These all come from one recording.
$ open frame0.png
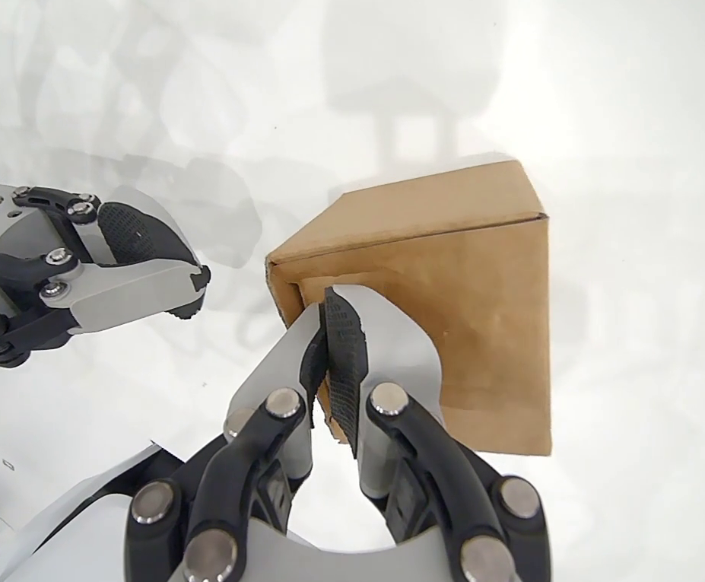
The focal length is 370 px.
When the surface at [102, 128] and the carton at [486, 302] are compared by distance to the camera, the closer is the carton at [486, 302].
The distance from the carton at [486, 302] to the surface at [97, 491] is 556 mm.
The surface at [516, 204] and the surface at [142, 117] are 196 mm apart.
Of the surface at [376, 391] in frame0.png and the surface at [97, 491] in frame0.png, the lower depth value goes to the surface at [376, 391] in frame0.png.
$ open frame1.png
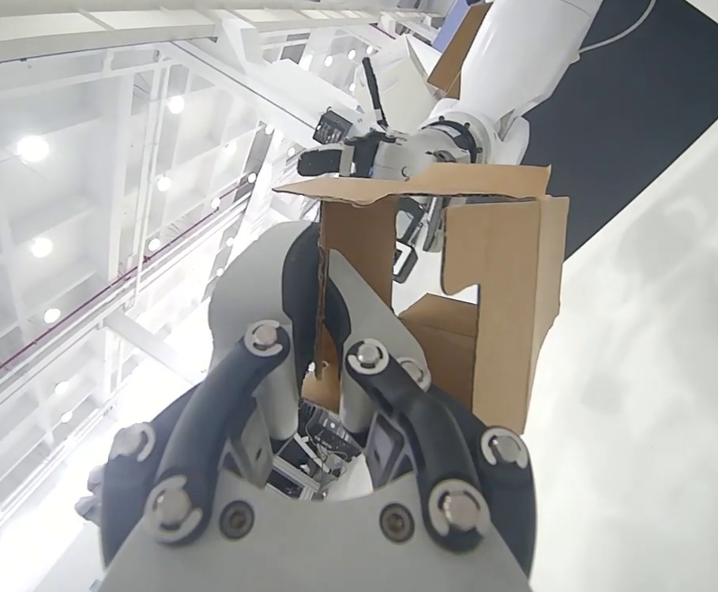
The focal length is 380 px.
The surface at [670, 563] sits 263 mm from the camera.
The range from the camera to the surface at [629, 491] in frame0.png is 214 mm.
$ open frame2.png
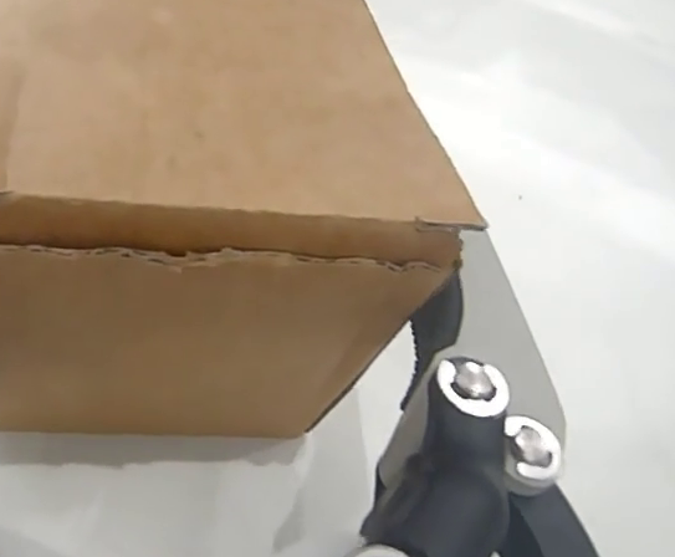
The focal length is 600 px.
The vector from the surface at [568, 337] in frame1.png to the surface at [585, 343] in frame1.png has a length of 32 mm.
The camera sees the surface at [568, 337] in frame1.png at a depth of 490 mm.
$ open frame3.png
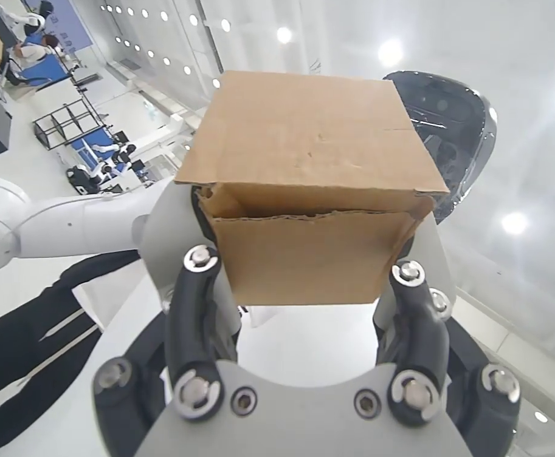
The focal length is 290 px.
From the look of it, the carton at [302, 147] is 97 mm from the camera.
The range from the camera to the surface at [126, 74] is 7232 mm.
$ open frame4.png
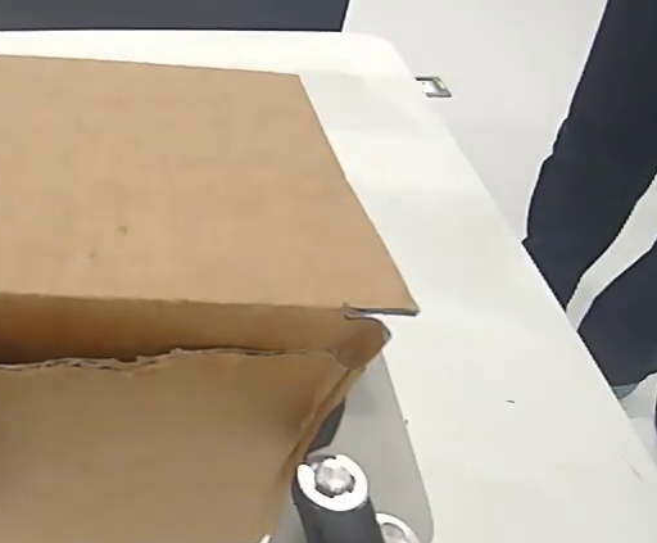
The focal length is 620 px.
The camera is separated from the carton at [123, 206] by 98 mm.
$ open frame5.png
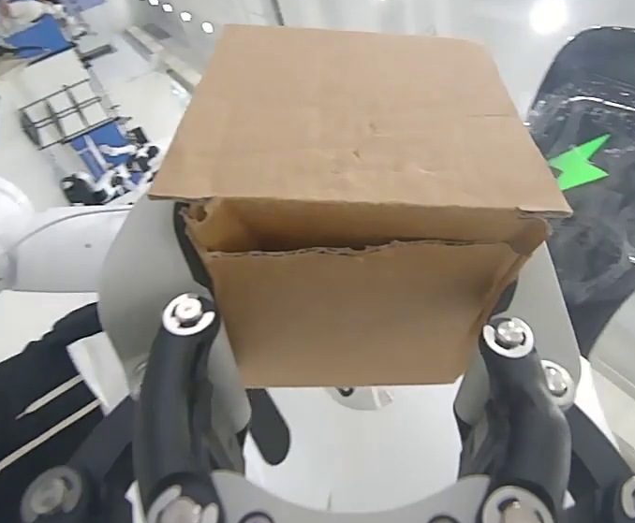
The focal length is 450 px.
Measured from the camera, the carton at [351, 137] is 97 mm away.
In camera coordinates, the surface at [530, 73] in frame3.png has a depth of 4494 mm.
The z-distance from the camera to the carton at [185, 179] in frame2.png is 86 mm.
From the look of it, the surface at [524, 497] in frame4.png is 290 mm from the camera.
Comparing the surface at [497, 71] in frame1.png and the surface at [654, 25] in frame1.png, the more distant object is the surface at [654, 25] in frame1.png.
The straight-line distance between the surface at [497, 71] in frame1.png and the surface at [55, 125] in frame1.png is 7083 mm.
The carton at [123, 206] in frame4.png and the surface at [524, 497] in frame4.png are 247 mm apart.
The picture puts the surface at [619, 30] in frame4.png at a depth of 1007 mm.
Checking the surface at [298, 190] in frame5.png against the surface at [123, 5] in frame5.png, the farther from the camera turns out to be the surface at [123, 5] in frame5.png.
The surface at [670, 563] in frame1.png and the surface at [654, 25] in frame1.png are 1023 mm apart.
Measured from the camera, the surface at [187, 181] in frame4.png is 107 mm away.
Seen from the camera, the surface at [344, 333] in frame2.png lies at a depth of 117 mm.
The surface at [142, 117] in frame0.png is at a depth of 196 mm.
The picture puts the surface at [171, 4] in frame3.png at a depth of 6774 mm.
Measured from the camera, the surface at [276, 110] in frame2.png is 104 mm away.
